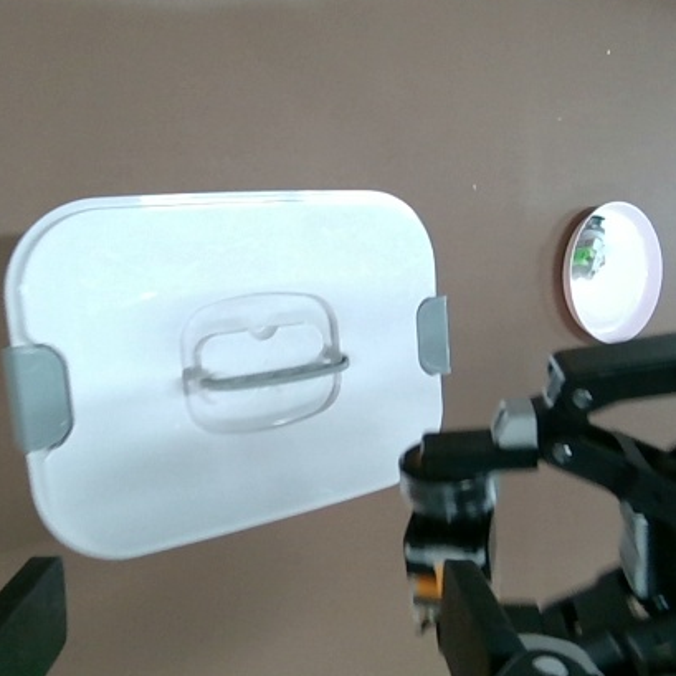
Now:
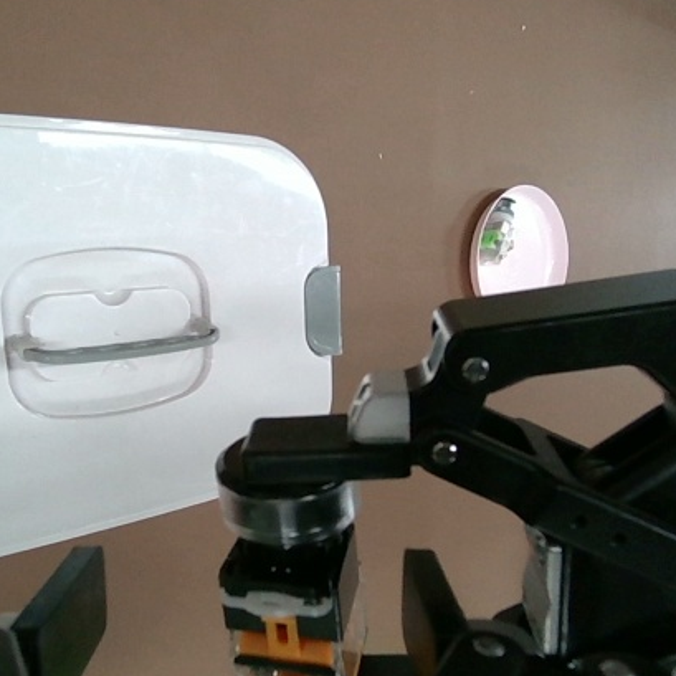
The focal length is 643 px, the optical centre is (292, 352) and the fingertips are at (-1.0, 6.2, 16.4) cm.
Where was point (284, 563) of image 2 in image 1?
[448, 533]
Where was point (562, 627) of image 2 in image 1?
[649, 574]
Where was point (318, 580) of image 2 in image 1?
[473, 543]
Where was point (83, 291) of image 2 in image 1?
[239, 330]
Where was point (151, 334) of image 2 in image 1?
[293, 362]
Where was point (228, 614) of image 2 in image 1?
[410, 567]
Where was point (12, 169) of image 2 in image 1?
[186, 237]
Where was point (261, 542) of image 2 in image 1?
[431, 516]
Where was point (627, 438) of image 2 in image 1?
out of view
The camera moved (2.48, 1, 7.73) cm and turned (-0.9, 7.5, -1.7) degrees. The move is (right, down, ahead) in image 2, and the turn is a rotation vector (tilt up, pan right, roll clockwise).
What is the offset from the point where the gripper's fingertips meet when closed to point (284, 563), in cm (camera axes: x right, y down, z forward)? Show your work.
In image 1: (448, 533)
Lens distortion: small
With the camera's turn undone = (448, 533) rotated by (0.9, -7.5, 1.7) degrees = (356, 521)
Disparity in x = 356 − 284 = 72 px
Pixels from centre = 356 − 292 = 64 px
Depth = (focal length × move right − pixels from centre × move ahead) / disparity = (643 × 2.48 − 64 × 7.73) / 72 = (1594.64 − 494.72) / 72 = 1099.92 / 72 = 15.3 cm
Right of the camera = (x − centre x) × depth / focal length = (284 − 292) × 15.3 / 643 = -0.2 cm
Down from the camera = (y − centre y) × depth / focal length = (563 − 352) × 15.3 / 643 = 5.0 cm
Offset = (right, down, depth) − fingertips = (-0.2, 5.0, 15.3) − (-1.0, 6.2, 16.4) = (0.8, -1.2, -1.1) cm
Between the fingers? maybe
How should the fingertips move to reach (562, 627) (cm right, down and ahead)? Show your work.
In image 1: (649, 574)
Lens distortion: small
With the camera's turn undone = (649, 574) rotated by (0.9, -7.5, 1.7) degrees = (538, 559)
Disparity in y = 559 − 627 = -68 px
Pixels from centre = 559 − 352 = 207 px
Depth = (focal length × move down − pixels from centre × move ahead) / disparity = (643 × 1 − 207 × 7.73) / (-68) = (643 − 1600.11) / (-68) = -957.11 / (-68) = 14.1 cm
Right of the camera = (x − centre x) × depth / focal length = (562 − 292) × 14.1 / 643 = 5.9 cm
Down from the camera = (y − centre y) × depth / focal length = (627 − 352) × 14.1 / 643 = 6.0 cm
Offset = (right, down, depth) − fingertips = (5.9, 6.0, 14.1) − (-1.0, 6.2, 16.4) = (6.9, -0.2, -2.3) cm
Between the fingers? no
